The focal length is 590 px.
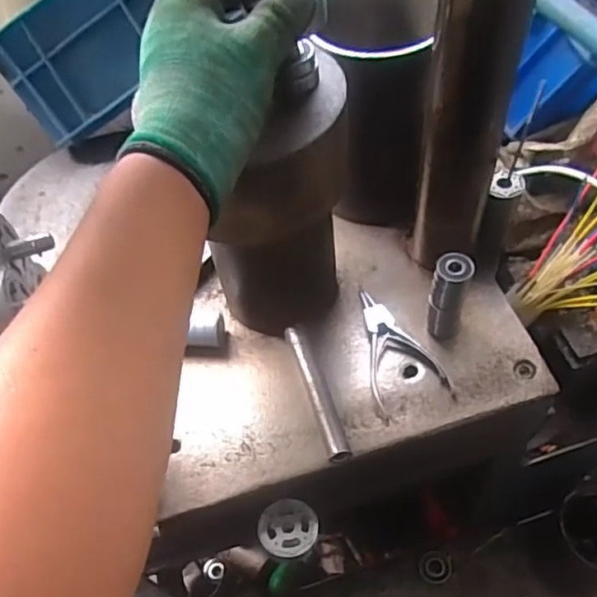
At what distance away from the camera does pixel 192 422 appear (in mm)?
524

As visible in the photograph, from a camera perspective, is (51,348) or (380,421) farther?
(380,421)

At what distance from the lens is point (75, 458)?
0.221 meters

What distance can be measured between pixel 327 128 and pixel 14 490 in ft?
0.971

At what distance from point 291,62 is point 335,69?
0.115ft

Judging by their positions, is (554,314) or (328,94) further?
(554,314)

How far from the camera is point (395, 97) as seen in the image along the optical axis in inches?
23.88

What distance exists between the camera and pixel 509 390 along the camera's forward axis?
51.2 cm

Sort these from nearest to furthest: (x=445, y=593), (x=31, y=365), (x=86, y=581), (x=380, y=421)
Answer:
(x=86, y=581), (x=31, y=365), (x=380, y=421), (x=445, y=593)

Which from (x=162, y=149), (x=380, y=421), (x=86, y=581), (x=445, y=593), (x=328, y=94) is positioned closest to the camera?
(x=86, y=581)

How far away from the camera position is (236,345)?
57.2cm

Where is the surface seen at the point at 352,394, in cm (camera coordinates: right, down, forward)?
(5.0, 8.9, 52.3)

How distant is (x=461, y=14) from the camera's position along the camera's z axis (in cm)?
41.7

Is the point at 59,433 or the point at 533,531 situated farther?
the point at 533,531

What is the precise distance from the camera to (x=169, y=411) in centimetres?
28.7

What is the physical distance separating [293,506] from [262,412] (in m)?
0.088

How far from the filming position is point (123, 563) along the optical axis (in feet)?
0.752

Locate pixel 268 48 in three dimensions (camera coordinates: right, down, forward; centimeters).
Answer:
(-1.5, -13.0, 34.3)

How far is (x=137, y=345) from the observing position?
0.270 metres

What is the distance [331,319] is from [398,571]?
1.494ft

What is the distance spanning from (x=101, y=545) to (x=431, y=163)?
1.375 ft

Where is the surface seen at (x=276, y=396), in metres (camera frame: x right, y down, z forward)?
(-0.020, 0.092, 0.532)

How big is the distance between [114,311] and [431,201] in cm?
36.6
